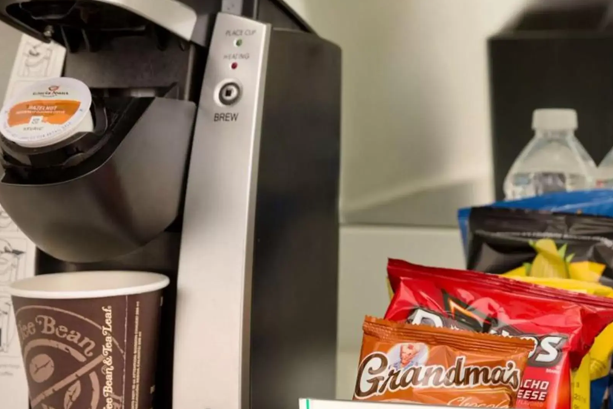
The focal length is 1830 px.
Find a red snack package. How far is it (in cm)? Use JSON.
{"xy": [509, 317], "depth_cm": 91.7}
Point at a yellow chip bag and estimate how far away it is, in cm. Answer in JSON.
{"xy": [588, 376], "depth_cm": 91.7}
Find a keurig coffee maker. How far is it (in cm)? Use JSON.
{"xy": [161, 202], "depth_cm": 91.7}
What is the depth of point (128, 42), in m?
0.956
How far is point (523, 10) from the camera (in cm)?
133.7
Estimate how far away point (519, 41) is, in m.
1.342
